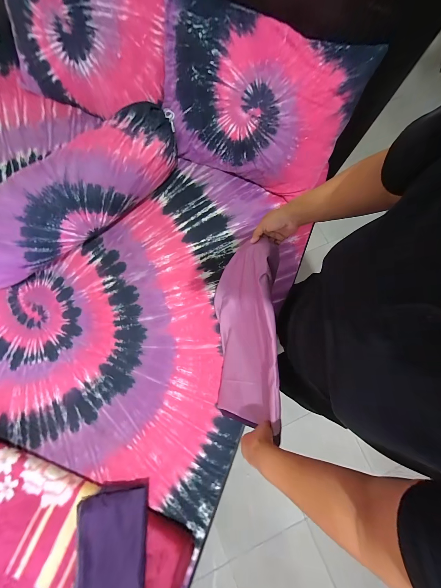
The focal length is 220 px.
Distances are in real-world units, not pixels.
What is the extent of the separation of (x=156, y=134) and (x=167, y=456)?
101.8cm

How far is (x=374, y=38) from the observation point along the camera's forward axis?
633 millimetres

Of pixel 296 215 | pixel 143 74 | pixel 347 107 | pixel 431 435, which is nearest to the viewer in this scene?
pixel 431 435

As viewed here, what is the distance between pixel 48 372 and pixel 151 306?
0.389m

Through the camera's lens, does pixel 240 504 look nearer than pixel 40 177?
No

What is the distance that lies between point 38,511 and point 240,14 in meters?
1.493

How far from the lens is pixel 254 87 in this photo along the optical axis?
0.662 meters

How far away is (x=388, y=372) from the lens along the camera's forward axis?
0.214m

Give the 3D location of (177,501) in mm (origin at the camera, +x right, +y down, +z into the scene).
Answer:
(-128, 612, 664)

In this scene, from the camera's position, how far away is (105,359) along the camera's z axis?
74.7 centimetres

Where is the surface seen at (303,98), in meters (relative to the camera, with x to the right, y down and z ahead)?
(0.240, -0.562, 0.648)

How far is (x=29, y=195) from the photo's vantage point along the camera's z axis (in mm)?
644

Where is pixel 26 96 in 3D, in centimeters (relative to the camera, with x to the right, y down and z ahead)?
(-78.1, -79.7, 90.6)

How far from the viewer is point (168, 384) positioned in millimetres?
728

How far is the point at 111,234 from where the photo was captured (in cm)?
84.4

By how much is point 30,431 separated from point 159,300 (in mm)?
562

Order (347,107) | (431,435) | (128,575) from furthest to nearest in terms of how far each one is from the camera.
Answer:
(347,107), (128,575), (431,435)

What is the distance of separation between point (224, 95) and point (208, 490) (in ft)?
3.963

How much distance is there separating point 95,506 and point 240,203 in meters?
1.048

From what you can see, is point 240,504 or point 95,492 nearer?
point 95,492

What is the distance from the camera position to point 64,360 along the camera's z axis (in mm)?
745

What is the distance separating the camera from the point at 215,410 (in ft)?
2.305
